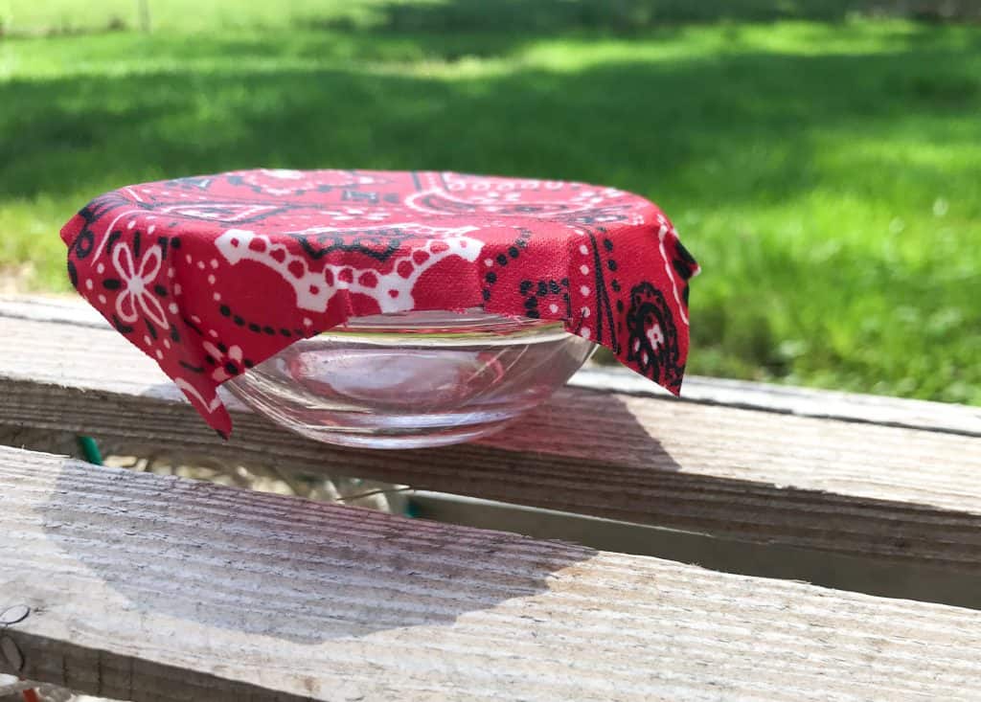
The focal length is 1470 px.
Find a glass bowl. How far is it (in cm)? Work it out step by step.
Position in the image: (412, 377)
Edges: (236, 396), (591, 351)
Size in pixels = sqrt((591 - 236)^2 + (396 - 351)^2) = 358 px
True size ≈ 10.6 cm
Depth = focal length * true size / size in pixels = 1470 * 10.6 / 358 = 43.5 cm
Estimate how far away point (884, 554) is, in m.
0.454
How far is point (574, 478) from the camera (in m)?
0.470
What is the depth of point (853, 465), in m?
0.474
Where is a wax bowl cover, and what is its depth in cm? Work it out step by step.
Position in the image: (371, 262)
Edges: (72, 262), (695, 262)
Size in pixels = 695 - 72 = 623 px
True size ≈ 17.1 cm
Depth = focal length * true size / size in pixels = 1470 * 17.1 / 623 = 40.3 cm
